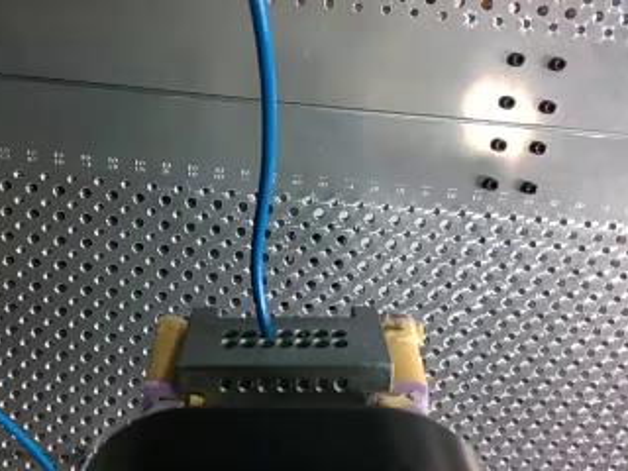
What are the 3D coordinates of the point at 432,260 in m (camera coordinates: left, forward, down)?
(-0.095, 0.478, 0.020)

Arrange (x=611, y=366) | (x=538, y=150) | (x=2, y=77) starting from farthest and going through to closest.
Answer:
(x=611, y=366), (x=538, y=150), (x=2, y=77)

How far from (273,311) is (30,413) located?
0.229 m

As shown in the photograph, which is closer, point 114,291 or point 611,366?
point 114,291

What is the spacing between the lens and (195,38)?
41.9 centimetres

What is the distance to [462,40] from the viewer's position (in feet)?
1.420

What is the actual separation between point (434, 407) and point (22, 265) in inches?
14.30

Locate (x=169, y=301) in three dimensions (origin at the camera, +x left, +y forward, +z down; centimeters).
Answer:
(11.7, 47.1, 5.3)

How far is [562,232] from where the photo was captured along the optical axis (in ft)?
1.571

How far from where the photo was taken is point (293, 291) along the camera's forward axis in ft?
1.567

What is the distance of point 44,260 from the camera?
17.95 inches

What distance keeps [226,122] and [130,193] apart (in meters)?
0.092

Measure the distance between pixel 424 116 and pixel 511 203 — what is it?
9.7cm

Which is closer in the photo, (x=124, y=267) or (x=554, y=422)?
(x=124, y=267)

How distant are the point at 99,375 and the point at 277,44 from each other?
30.4 centimetres

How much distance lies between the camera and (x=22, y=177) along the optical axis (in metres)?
0.438

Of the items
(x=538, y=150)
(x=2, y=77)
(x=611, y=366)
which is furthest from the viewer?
(x=611, y=366)

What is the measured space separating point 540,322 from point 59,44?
0.430 meters

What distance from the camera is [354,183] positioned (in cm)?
45.6

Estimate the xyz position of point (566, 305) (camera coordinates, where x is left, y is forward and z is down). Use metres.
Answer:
(-0.206, 0.497, 0.057)

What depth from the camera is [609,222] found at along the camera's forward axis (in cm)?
48.0

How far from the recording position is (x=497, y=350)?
0.505 m

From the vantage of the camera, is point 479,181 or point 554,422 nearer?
point 479,181
